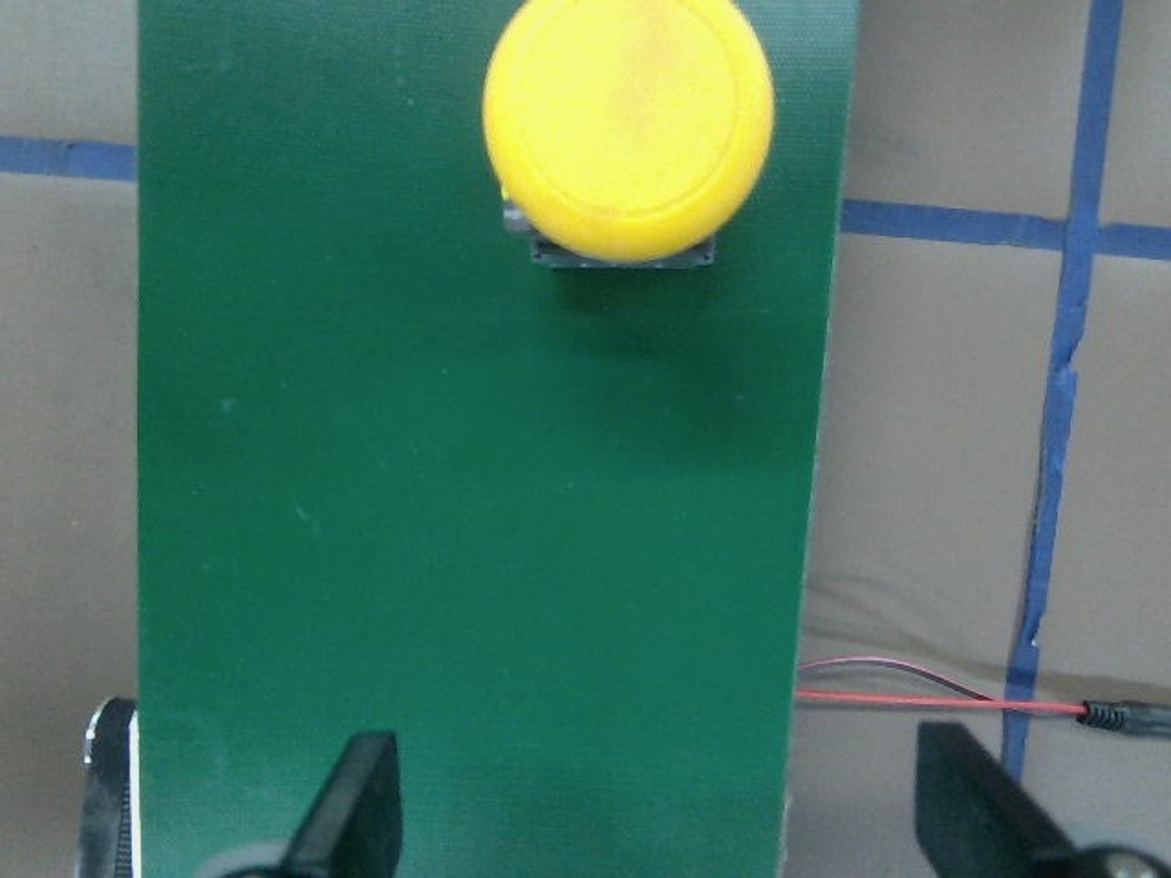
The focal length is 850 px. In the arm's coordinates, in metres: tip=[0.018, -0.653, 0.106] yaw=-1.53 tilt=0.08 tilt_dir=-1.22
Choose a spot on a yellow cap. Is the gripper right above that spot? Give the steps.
Yellow cap: at (628, 108)
Spot straight below the gripper: (630, 679)
Gap right in the image ≈ -0.006 m
Gap up in the image ≈ 0.108 m
Image right, in the arm's axes = (cos(yaw), sin(yaw)) = (cos(-1.53), sin(-1.53)) = (0.041, -0.999)
Image up, in the arm's axes = (-sin(yaw), cos(yaw)) = (0.999, 0.041)
Move = gap right · image right + gap up · image up = -0.006 · (0.041, -0.999) + 0.108 · (0.999, 0.041) = (0.108, 0.010) m
New position = tip + move = (0.018, -0.653) + (0.108, 0.010) = (0.126, -0.643) m
Length of the move = √(0.108² + 0.010²) = 0.108 m
Lined up (within 0.02 m)? 0.108 ≥ 0.02, so no
